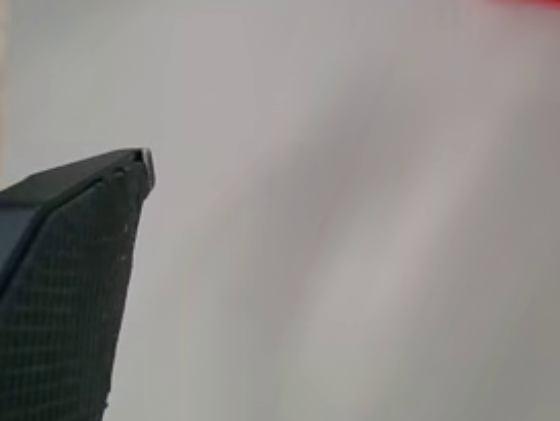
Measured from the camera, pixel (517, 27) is 231 mm away.
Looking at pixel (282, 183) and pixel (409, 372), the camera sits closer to pixel (409, 372).
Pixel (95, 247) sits 90 mm from the camera.
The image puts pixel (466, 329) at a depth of 177 mm.
